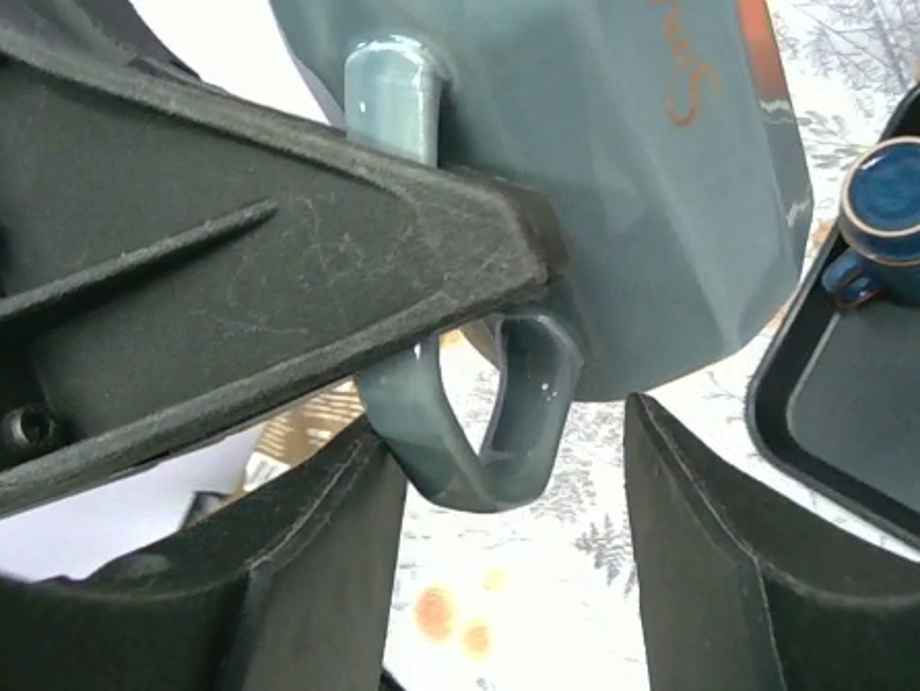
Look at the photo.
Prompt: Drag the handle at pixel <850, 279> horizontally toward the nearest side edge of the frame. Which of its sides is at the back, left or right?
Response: left

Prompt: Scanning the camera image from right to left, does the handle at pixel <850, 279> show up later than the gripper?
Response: no

